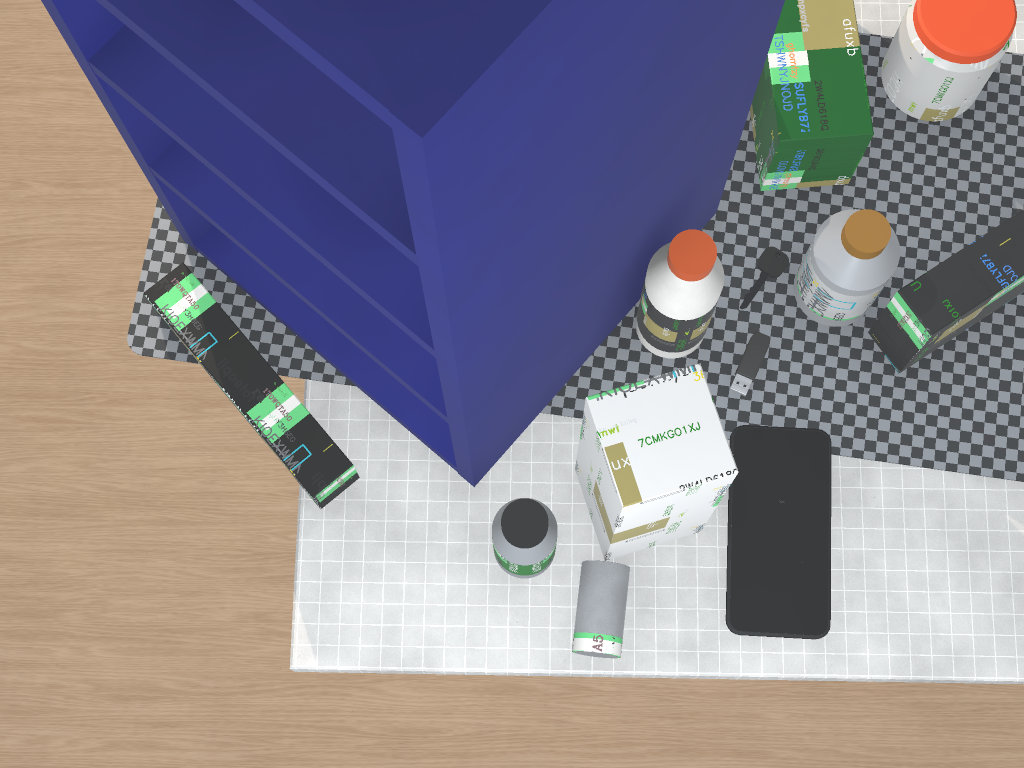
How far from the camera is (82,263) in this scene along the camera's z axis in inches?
83.97

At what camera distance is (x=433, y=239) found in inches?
24.99

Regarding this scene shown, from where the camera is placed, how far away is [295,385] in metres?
2.09

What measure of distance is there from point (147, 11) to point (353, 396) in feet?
1.51

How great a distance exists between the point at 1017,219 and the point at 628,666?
395 millimetres

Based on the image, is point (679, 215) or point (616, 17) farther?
point (679, 215)

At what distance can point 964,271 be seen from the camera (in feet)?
3.45

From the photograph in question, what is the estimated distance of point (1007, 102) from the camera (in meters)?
1.19

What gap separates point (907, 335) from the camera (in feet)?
3.53

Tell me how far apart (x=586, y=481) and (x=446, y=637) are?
0.14 meters

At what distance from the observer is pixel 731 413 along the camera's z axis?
112.6 cm

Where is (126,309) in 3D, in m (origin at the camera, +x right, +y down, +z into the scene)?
(-0.510, -0.099, 2.116)

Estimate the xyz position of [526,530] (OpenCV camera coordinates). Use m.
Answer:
(0.009, 0.092, 1.004)

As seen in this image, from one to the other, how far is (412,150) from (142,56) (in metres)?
0.36

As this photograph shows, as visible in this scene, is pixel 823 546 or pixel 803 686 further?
pixel 803 686

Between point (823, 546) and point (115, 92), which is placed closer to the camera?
point (115, 92)

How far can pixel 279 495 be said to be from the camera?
6.725 ft
